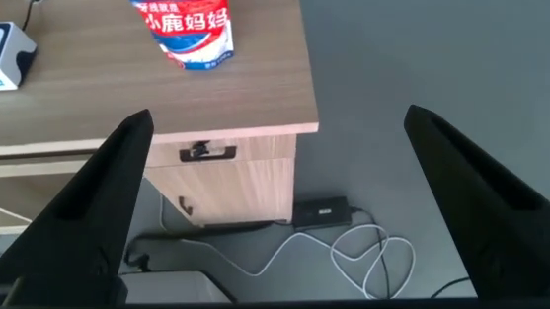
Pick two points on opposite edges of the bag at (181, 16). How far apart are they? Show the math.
Physical size ≈ 13.5 cm
Edge pixels: (145, 21), (228, 11)
Size in the image = sqrt((228 - 145)^2 + (21 - 11)^2) = 84 px
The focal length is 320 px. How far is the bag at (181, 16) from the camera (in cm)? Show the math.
Distance = focal length * physical size / size in the image = 320 * 13.5 / 84 = 51.4 cm
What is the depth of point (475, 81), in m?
1.444
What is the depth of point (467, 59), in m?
1.512
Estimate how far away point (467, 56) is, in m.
1.519
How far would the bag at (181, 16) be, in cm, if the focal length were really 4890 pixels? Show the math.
Distance = focal length * physical size / size in the image = 4890 * 13.5 / 84 = 785.9 cm
